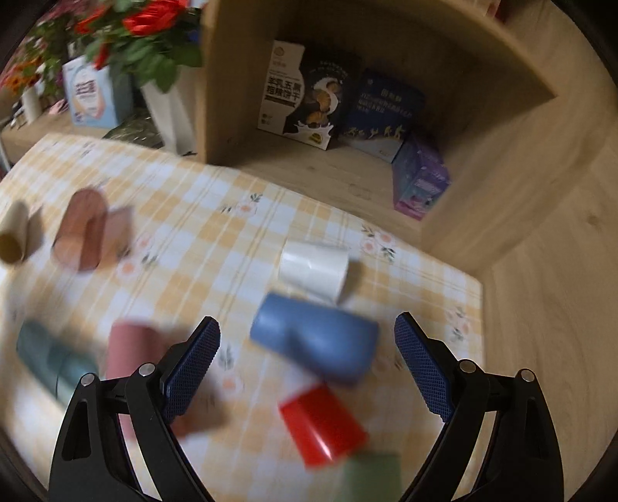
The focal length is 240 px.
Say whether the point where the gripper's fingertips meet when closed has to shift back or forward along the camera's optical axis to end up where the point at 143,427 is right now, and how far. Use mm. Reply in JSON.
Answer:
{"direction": "back", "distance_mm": 87}

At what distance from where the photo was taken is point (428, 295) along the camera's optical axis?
1.051ft

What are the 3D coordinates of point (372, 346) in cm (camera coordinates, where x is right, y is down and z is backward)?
(5.6, 7.4, -18.3)

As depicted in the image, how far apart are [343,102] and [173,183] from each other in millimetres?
359

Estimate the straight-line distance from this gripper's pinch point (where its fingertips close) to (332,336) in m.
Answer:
0.066

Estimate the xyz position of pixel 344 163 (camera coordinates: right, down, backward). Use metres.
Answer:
(0.087, -0.202, -0.489)

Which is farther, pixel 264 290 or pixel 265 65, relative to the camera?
pixel 265 65

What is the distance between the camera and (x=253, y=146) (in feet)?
1.477

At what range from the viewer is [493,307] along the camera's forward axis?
0.309 m

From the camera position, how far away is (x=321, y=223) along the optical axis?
1.129 ft

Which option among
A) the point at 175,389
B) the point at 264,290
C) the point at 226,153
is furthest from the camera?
the point at 226,153

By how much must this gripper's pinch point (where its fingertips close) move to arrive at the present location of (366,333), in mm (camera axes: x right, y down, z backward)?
(51, 28, -60)

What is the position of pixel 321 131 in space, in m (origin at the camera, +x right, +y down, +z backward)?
(0.036, -0.271, -0.466)

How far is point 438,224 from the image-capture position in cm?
37.5

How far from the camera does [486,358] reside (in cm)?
27.7

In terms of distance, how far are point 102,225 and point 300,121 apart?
42.7 centimetres

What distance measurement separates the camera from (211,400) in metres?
0.185

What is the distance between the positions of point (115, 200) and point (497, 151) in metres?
0.573

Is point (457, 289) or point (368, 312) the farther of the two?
point (457, 289)

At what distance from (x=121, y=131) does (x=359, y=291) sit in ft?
2.120

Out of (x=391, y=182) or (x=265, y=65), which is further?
(x=391, y=182)

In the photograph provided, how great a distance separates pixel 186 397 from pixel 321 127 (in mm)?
516

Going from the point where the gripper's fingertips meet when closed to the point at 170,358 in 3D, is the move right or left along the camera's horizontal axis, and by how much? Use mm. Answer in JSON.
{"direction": "left", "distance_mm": 53}

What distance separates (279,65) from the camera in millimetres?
361

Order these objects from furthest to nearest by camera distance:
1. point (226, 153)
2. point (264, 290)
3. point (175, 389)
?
point (226, 153) > point (264, 290) > point (175, 389)

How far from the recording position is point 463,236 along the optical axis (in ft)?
1.059

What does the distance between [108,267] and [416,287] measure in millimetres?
421
